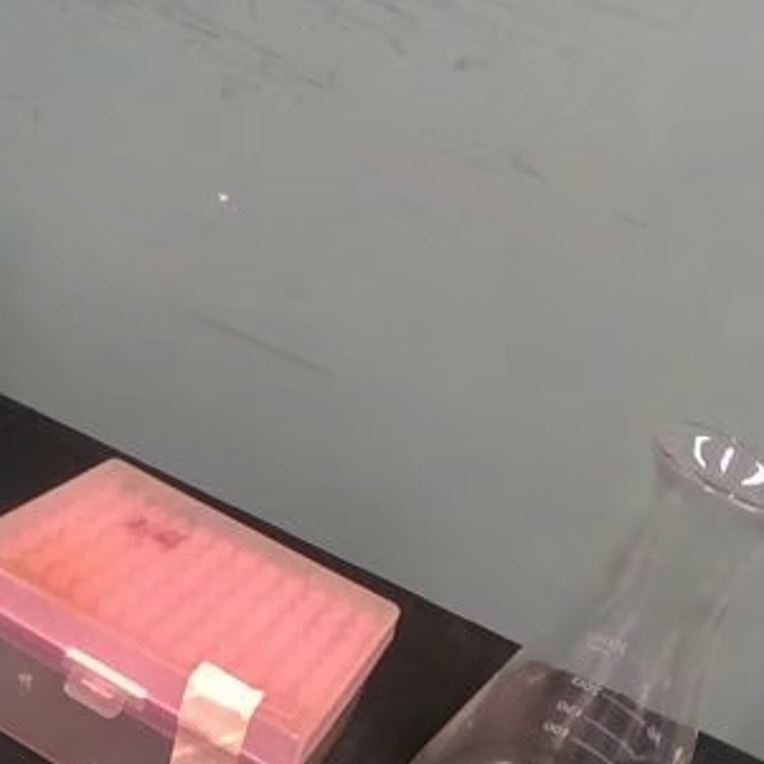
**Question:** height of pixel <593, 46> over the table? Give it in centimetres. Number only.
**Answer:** 22.7

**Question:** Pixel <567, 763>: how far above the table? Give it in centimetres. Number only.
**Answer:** 6.2

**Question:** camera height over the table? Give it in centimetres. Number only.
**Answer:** 23.0

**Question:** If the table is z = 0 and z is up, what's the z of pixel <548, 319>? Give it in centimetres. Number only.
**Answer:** 7.0

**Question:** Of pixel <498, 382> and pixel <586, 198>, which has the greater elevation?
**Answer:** pixel <586, 198>

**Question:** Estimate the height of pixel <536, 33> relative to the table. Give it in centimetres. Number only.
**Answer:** 22.3

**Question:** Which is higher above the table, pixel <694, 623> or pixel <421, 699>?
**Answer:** pixel <694, 623>

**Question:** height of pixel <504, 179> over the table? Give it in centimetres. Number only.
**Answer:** 13.9

